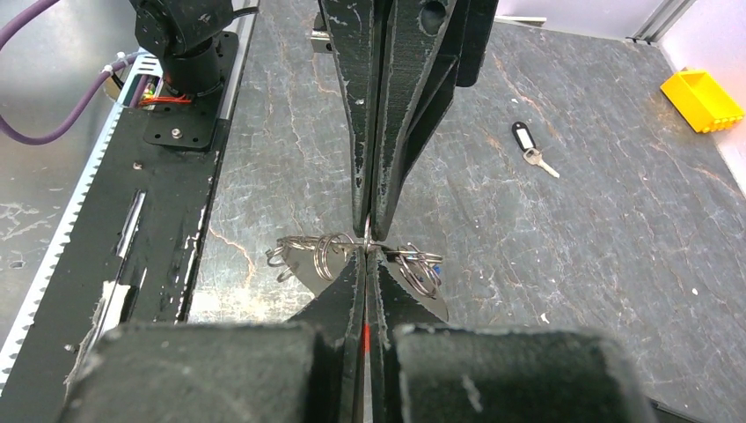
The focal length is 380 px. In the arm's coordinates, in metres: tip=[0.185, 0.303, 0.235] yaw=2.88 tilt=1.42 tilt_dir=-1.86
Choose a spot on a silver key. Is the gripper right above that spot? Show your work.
Silver key: at (532, 156)
Going straight down, the gripper lands at: (325, 355)
Offset right in the image: about 0.255 m
Offset up in the image: about 0.256 m
Image right, in the arm's axes = (cos(yaw), sin(yaw)) = (cos(2.88), sin(2.88)) = (-0.966, 0.259)
Image up, in the arm's axes = (-sin(yaw), cos(yaw)) = (-0.259, -0.966)
Move = offset right * image right + offset up * image up = 0.255 * (-0.966, 0.259) + 0.256 * (-0.259, -0.966) = (-0.313, -0.181) m
Target = tip + move = (0.185, 0.303) + (-0.313, -0.181) = (-0.128, 0.122) m
Length of the move = sqrt((-0.313)^2 + (-0.181)^2) = 0.362 m
Lined up (within 0.02 m)? 0.362 >= 0.02, so no
